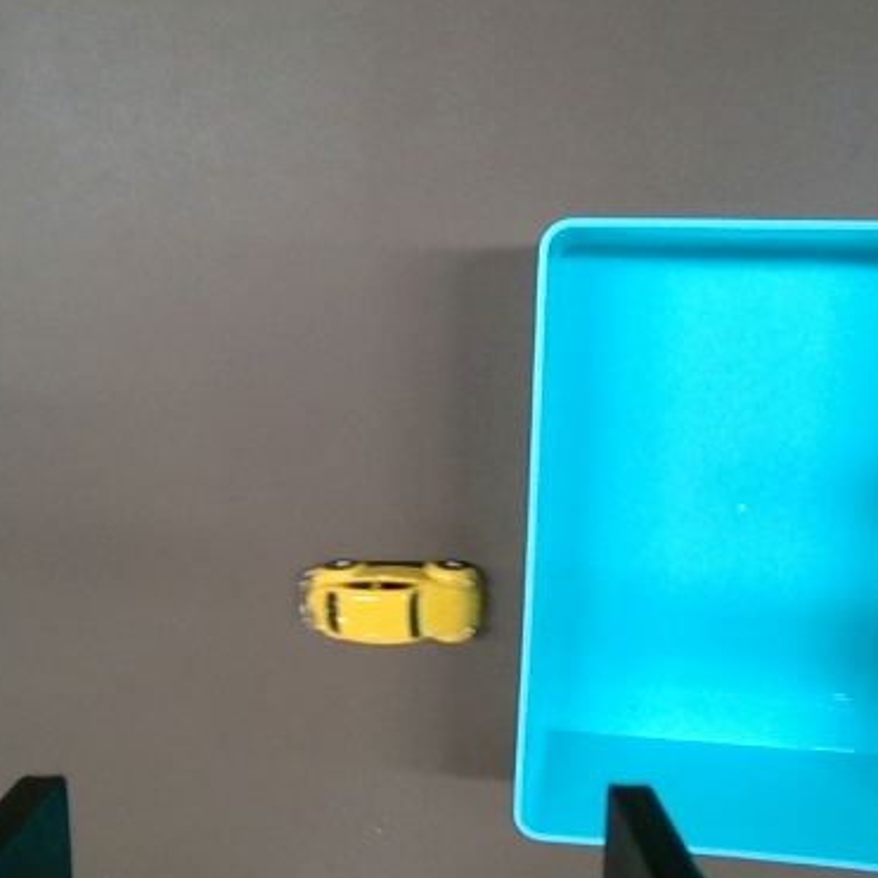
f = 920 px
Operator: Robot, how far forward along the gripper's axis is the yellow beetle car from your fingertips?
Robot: 0.377 m.
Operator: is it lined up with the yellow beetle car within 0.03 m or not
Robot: No
